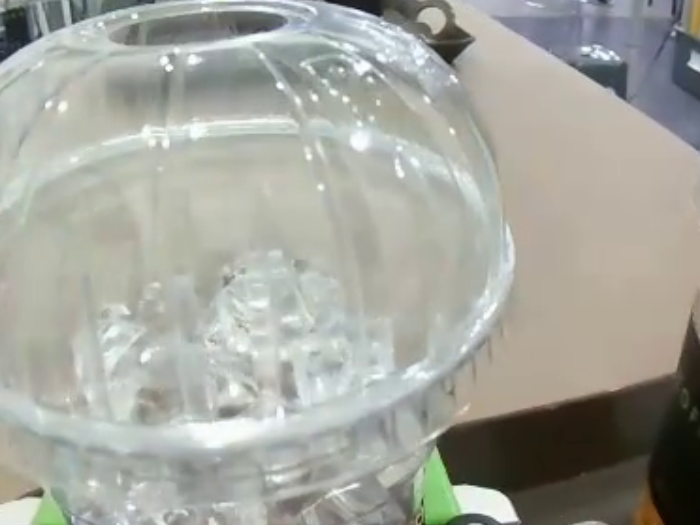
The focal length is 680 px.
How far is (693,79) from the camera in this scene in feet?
10.467

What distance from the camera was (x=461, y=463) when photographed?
244 millimetres

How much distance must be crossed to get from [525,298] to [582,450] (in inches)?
4.69

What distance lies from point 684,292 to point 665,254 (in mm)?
40

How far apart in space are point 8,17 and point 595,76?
2134mm

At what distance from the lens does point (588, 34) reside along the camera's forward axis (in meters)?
4.132

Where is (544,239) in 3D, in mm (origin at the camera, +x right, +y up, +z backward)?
(119, 13, -405)

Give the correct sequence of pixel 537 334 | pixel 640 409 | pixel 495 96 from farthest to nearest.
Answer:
pixel 495 96, pixel 537 334, pixel 640 409

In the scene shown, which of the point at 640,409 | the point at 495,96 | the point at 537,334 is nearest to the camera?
the point at 640,409

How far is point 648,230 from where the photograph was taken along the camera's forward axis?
0.413 m

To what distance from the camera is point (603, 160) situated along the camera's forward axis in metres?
0.497

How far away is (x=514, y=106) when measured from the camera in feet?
1.940

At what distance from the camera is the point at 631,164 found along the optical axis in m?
0.492

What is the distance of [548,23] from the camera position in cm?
433.0

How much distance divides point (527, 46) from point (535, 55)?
3.3cm

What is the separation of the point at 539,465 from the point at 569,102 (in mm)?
436

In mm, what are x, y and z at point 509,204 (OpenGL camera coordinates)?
(106, 38, -444)

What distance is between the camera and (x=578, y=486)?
9.82 inches

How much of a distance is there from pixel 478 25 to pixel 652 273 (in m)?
0.558

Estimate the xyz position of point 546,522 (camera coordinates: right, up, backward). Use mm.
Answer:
(74, -97, -236)

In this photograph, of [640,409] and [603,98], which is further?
[603,98]

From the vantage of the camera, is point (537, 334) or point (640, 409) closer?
point (640, 409)
